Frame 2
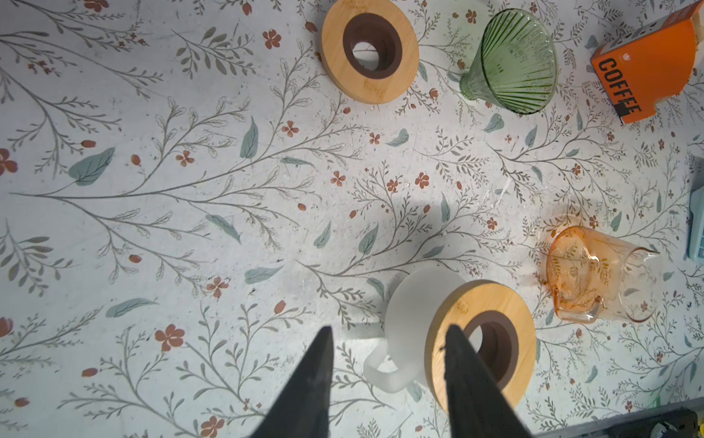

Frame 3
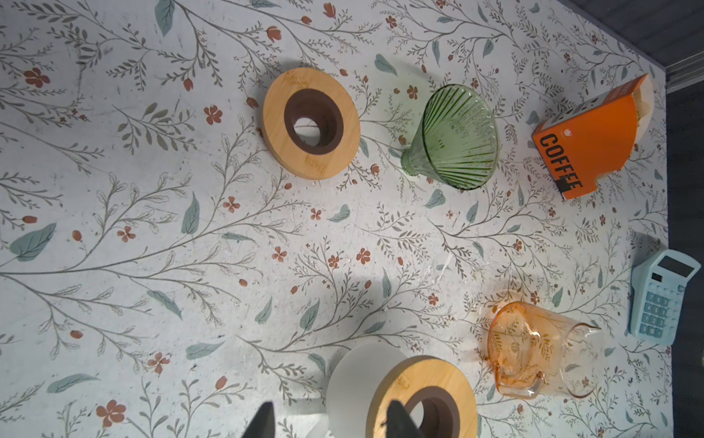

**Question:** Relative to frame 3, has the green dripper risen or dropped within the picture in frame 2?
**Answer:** risen

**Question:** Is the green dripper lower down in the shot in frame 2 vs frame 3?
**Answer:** no

